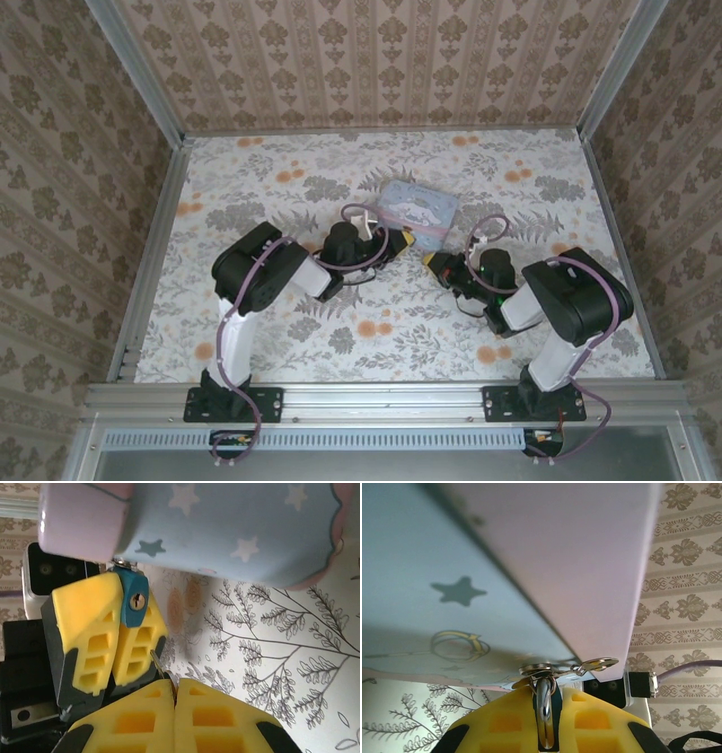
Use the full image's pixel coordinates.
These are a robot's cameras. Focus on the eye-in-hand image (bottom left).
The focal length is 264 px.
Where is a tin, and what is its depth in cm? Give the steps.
Position in the image: (243, 492)
Endpoints: (39, 510), (347, 510)
Apparent size = 347 - 39 = 308 px
Actual size: about 7.8 cm
Distance = focal length * actual size / apparent size = 264 * 7.8 / 308 = 6.7 cm
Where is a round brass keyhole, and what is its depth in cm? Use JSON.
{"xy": [135, 602], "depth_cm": 12.1}
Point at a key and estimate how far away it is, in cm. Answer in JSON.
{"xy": [155, 661], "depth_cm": 14.4}
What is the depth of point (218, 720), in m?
0.072
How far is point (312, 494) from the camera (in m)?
0.067
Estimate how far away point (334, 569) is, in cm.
9.2
